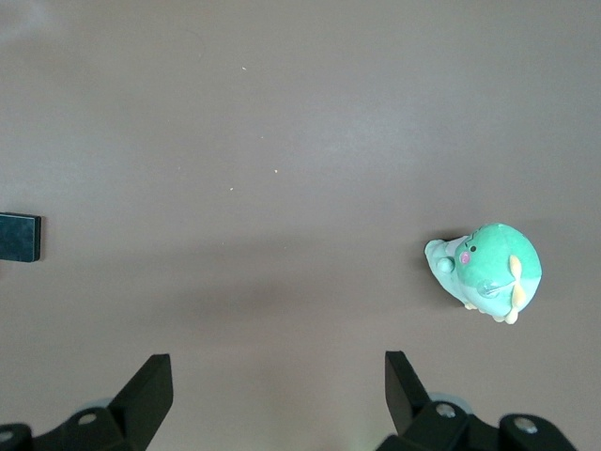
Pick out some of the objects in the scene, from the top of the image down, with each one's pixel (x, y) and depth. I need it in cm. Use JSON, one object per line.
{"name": "dark rectangular box", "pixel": [20, 234], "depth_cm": 64.2}
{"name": "green plush toy", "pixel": [495, 270], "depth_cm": 46.8}

